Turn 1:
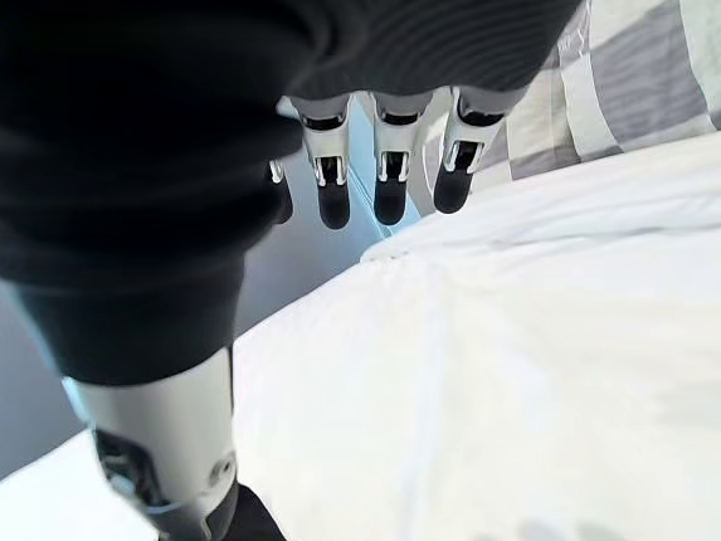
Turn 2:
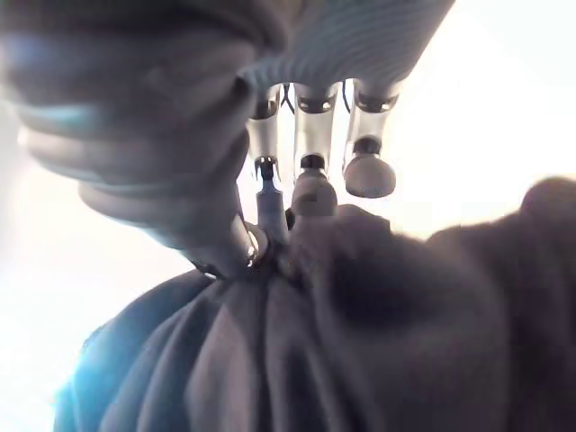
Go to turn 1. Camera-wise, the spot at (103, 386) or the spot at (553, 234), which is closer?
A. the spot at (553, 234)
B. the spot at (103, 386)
B.
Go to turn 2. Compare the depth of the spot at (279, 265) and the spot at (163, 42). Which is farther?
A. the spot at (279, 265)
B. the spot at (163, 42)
A.
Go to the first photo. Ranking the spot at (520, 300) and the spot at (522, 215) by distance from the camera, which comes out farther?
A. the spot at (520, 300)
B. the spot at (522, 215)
B.
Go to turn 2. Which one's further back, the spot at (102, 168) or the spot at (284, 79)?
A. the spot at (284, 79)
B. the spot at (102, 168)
A.
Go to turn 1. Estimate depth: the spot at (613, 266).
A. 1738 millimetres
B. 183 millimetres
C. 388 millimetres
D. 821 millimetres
C.
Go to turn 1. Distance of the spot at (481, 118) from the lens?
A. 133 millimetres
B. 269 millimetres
A.
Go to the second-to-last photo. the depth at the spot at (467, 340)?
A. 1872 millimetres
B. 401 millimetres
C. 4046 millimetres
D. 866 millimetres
B.
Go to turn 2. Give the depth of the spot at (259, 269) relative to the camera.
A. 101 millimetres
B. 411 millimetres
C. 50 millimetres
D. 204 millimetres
A.
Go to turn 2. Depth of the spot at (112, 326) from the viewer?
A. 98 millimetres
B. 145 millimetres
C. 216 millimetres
A.
